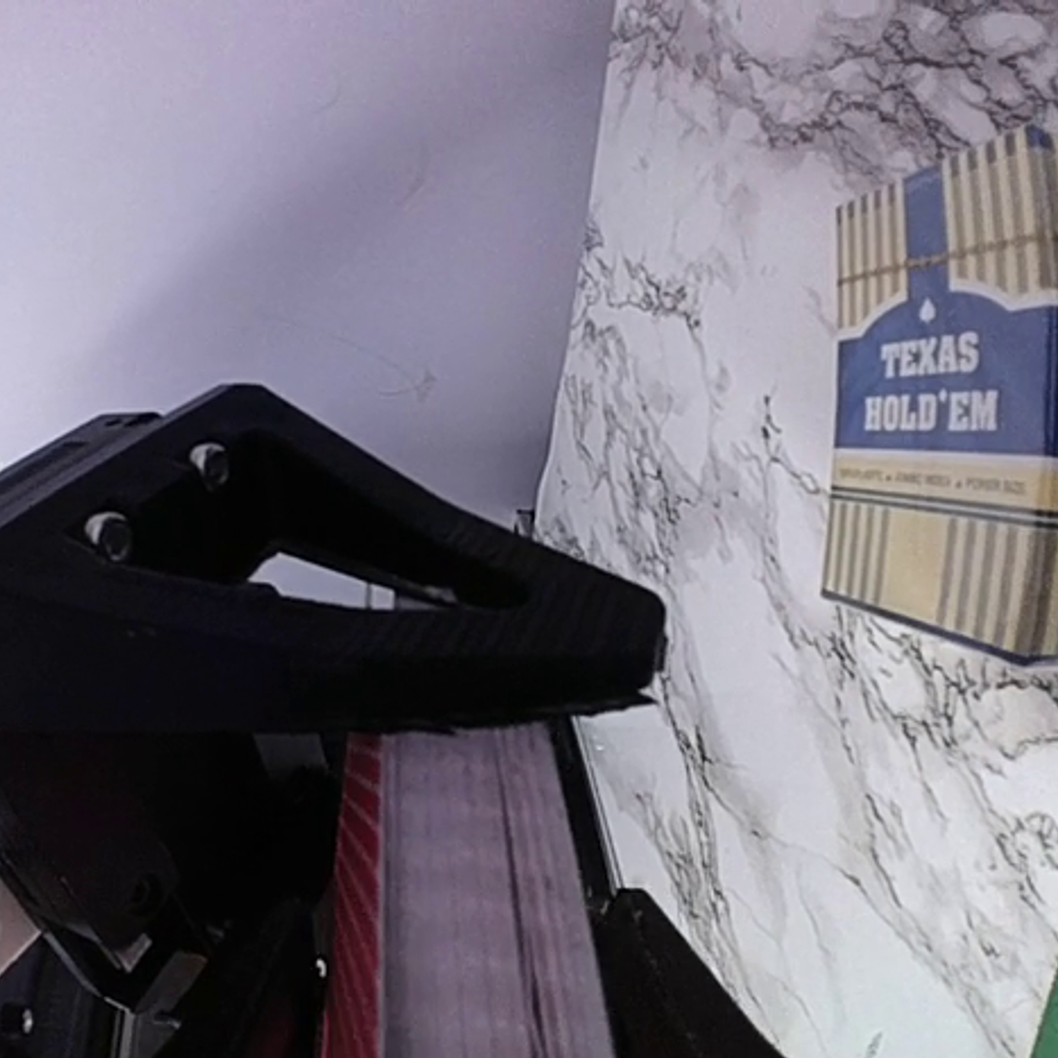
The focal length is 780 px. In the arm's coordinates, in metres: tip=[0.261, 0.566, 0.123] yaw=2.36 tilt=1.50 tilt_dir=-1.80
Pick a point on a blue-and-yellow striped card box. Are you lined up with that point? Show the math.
Blue-and-yellow striped card box: at (977, 272)
Where the gripper would land, going straight down: (1043, 858)
Error right in the picture ≈ 0.051 m (measured in the arm's xy plane; from this camera angle, the point appears left of the landing spot)
Error up in the picture ≈ 0.091 m
Picture right, in the arm's axes = (cos(yaw), sin(yaw)) = (cos(2.36), sin(2.36)) = (-0.710, 0.704)
Picture up, in the arm's axes = (-sin(yaw), cos(yaw)) = (-0.704, -0.710)
Move = error right · picture right + error up · picture up = 0.051 · (-0.710, 0.704) + 0.091 · (-0.704, -0.710) = (-0.100, -0.029) m
Goal = tip + move = (0.261, 0.566) + (-0.100, -0.029) = (0.161, 0.537) m
Distance to move = √((-0.100)² + (-0.029)²) = 0.104 m
Lined up (within 0.02 m)? 0.104 ≥ 0.02, so no
